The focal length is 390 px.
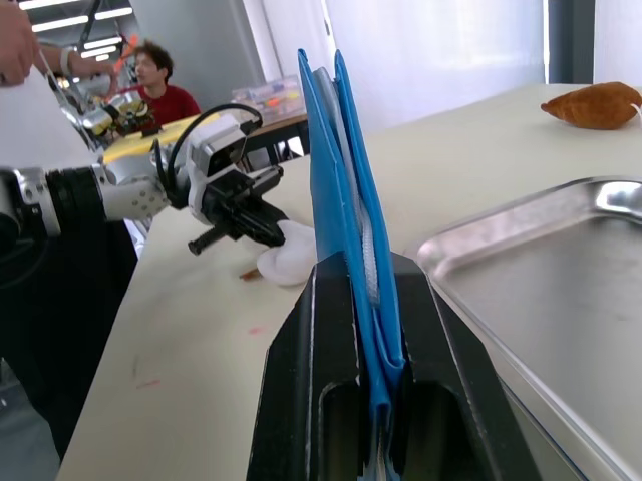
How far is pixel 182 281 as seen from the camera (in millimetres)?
402

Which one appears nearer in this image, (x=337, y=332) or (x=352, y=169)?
(x=337, y=332)

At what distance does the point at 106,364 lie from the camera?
0.306m

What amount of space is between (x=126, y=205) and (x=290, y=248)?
186 millimetres

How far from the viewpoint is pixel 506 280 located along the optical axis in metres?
0.270

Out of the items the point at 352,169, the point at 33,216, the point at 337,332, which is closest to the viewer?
the point at 337,332

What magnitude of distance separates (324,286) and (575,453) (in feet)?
0.470

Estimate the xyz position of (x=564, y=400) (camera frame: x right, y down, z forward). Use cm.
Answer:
(10.9, 7.5, 17.7)

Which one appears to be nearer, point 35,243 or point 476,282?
point 476,282

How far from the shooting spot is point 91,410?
262mm

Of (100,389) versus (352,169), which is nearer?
(352,169)

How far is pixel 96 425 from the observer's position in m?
0.248

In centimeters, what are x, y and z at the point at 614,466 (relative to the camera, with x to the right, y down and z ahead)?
(10.6, 8.5, 14.3)

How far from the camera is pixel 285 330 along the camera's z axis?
2.58 inches

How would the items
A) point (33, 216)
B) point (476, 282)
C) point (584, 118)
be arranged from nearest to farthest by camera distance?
point (476, 282) → point (33, 216) → point (584, 118)

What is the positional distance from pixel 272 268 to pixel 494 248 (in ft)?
0.578

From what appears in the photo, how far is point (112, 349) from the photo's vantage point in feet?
1.060

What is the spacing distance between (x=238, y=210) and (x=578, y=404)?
11.22 inches

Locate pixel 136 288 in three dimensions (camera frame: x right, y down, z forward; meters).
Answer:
(-0.201, 0.057, 0.420)

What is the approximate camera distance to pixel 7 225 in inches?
13.37

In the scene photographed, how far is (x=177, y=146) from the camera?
380 mm

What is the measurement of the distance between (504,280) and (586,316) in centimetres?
5.6

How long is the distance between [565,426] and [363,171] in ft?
0.466
